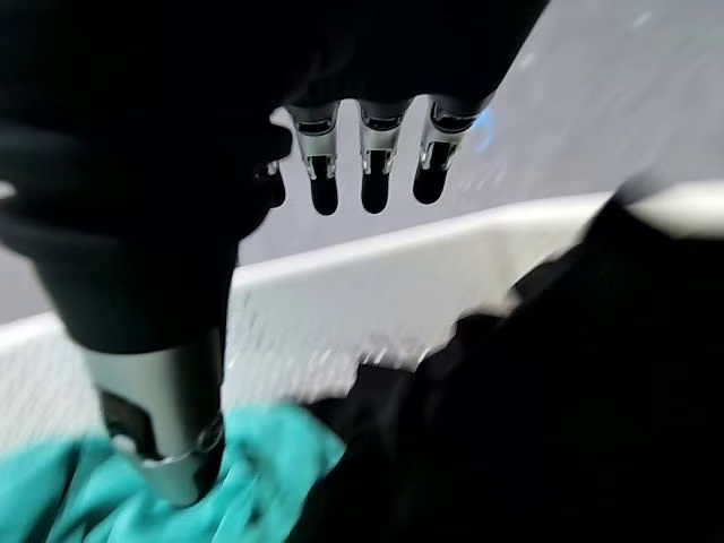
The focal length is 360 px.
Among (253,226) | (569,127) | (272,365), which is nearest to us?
(253,226)

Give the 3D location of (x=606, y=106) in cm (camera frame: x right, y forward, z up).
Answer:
(25.5, 34.6, 17.6)

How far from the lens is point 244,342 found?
0.904 feet

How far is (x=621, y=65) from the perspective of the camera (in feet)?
1.104

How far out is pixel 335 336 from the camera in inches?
10.92

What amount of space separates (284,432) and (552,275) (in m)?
0.160

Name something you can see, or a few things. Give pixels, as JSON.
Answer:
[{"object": "black cloth", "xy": [565, 372]}]

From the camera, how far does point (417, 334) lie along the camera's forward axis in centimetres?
27.9

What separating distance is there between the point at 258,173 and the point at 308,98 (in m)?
0.034

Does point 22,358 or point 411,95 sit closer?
point 411,95

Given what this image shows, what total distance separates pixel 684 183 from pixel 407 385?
0.361 metres

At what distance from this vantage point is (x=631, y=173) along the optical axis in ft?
1.133

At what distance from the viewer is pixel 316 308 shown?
0.277 metres

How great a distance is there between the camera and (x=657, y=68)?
32.5 centimetres

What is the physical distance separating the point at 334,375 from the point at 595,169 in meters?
0.329

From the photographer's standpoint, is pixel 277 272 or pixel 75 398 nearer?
pixel 75 398

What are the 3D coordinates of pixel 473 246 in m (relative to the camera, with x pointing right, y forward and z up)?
(0.102, 0.283, 0.034)

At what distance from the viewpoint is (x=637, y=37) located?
0.328m
